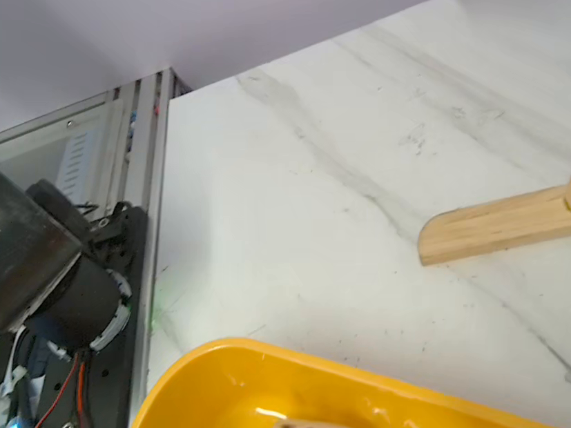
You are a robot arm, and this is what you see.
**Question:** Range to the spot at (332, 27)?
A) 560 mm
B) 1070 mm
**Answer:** A

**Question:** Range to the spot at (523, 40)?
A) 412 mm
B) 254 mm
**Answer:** A

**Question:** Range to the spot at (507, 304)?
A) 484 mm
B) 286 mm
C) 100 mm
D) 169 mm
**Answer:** B

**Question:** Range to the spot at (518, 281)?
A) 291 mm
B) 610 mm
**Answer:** A

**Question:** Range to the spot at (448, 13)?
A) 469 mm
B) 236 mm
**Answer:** A

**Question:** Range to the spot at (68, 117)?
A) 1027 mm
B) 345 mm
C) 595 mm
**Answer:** C

